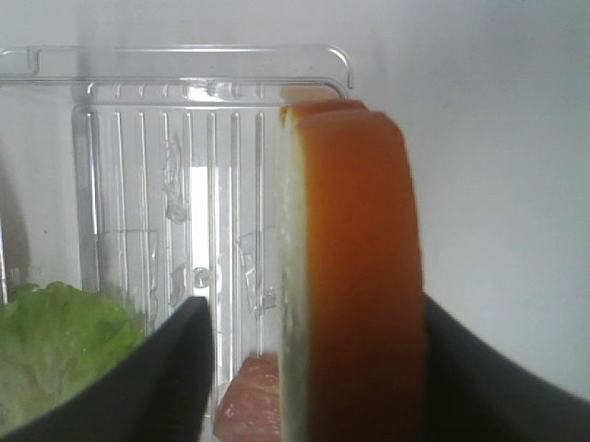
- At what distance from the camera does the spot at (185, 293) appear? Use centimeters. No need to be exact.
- 22 cm
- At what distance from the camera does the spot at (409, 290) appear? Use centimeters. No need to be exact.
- 8 cm
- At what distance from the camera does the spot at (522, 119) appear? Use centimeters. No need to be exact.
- 19 cm
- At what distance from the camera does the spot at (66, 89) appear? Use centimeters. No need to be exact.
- 21 cm
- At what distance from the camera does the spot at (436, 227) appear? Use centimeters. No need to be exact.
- 20 cm
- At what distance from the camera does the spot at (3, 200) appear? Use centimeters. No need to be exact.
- 22 cm
